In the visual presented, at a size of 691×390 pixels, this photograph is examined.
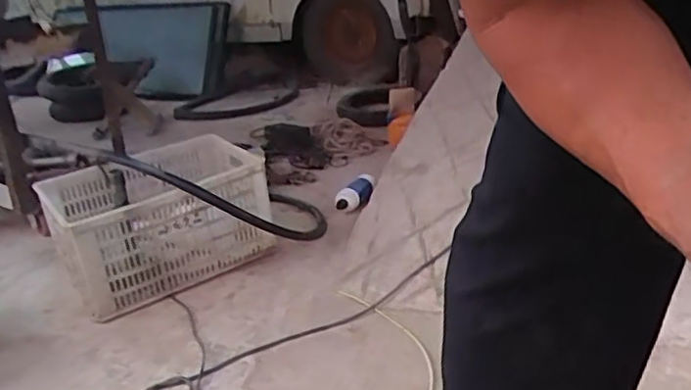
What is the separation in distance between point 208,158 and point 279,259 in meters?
0.35

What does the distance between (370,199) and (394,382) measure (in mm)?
698

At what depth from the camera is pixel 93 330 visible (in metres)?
1.28

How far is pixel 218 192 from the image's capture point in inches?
56.06

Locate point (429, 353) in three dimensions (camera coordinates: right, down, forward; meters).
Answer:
(0.147, 0.278, 1.150)

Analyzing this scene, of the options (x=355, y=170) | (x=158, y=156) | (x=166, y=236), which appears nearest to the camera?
(x=166, y=236)

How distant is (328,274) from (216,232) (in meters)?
0.26

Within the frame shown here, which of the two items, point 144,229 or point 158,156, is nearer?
point 144,229

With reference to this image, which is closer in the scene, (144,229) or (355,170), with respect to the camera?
(144,229)

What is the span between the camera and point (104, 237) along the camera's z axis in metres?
1.30

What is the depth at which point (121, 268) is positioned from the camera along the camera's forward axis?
1.33 meters

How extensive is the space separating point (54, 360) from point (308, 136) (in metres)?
1.29

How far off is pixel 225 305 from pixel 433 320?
432 millimetres

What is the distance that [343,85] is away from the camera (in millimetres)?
2786

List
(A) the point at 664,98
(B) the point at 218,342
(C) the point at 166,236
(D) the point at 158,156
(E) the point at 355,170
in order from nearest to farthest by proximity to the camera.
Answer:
(A) the point at 664,98, (B) the point at 218,342, (C) the point at 166,236, (D) the point at 158,156, (E) the point at 355,170

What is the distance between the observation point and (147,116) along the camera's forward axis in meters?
2.80

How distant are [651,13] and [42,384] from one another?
1.15m

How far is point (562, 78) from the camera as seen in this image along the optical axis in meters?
0.39

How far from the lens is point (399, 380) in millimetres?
1089

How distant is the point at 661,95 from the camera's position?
375 mm

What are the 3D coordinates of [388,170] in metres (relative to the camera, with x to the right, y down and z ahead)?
(0.113, -0.066, 1.745)

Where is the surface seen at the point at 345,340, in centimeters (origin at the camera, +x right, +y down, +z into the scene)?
(-0.1, 27.2, 122.6)
